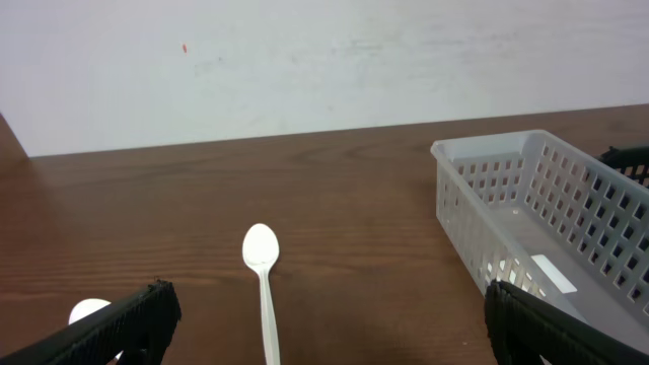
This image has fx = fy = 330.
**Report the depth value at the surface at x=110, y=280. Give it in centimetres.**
About 33.2 cm

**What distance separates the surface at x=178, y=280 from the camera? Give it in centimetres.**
About 32.5 cm

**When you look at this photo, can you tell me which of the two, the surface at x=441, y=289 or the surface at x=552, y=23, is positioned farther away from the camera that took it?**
The surface at x=552, y=23

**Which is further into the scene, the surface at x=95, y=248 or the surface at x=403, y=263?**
The surface at x=95, y=248

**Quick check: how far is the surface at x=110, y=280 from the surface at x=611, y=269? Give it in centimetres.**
About 46.2 cm

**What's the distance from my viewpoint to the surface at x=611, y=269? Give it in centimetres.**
About 27.0 cm

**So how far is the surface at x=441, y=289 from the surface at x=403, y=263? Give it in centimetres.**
About 4.4 cm

